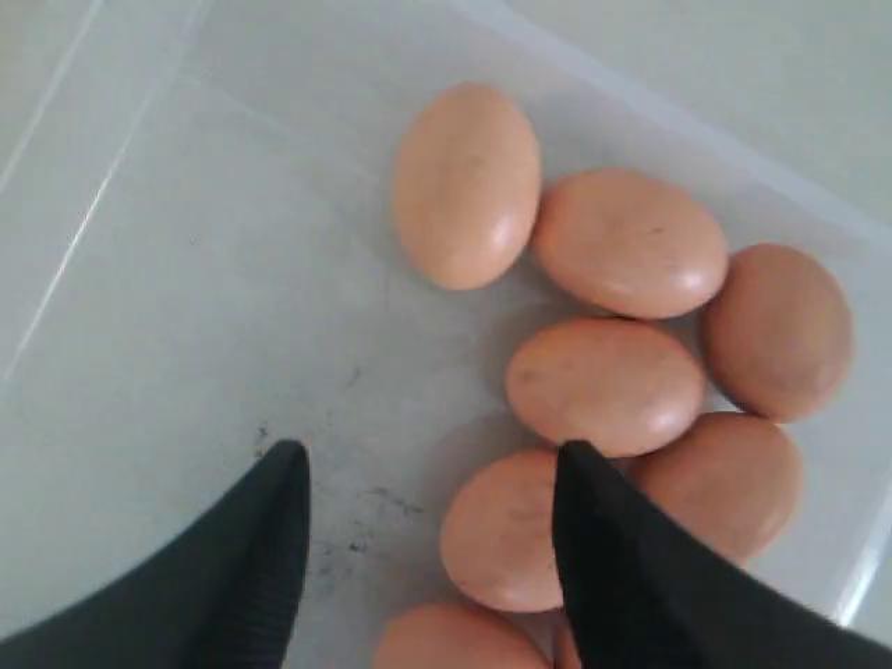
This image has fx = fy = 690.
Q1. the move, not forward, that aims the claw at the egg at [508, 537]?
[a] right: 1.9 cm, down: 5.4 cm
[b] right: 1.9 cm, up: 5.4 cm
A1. a

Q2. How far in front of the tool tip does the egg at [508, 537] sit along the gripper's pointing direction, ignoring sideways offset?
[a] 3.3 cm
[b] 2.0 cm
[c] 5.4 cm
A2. c

